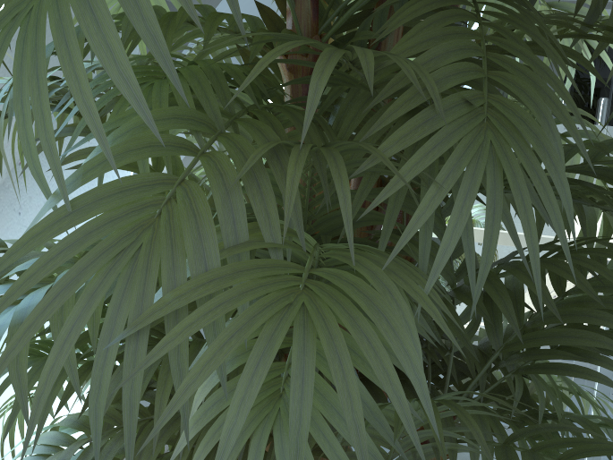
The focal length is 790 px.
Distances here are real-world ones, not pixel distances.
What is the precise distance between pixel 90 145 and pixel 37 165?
1.79m

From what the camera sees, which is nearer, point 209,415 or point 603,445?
point 209,415

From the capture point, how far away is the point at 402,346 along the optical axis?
0.35m

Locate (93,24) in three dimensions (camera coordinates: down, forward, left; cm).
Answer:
(-10, 36, 10)

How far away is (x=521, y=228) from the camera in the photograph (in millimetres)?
1833

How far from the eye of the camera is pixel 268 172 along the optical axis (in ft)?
1.71

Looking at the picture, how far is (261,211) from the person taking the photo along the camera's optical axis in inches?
15.6

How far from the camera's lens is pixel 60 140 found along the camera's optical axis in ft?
2.69

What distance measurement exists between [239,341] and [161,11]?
1.17ft

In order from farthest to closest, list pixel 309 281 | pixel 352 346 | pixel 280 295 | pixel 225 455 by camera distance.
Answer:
pixel 352 346, pixel 309 281, pixel 280 295, pixel 225 455

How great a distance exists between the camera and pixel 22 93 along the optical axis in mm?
381

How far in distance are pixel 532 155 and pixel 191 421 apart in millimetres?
262

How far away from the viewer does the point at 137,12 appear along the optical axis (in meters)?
0.37

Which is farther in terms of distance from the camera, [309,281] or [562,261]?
[562,261]

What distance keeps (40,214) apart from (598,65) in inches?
63.3

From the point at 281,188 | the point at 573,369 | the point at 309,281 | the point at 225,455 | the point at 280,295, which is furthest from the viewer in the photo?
the point at 573,369

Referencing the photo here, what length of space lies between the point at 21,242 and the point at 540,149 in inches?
10.8

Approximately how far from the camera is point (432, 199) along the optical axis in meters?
0.40

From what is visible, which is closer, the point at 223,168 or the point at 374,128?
the point at 223,168

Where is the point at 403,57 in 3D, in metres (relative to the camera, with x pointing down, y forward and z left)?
(-0.09, 0.43, -0.05)

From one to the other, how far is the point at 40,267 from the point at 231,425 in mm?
117

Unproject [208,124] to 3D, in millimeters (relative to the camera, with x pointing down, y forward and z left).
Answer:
(-58, 435, 54)

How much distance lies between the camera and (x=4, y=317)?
488 millimetres
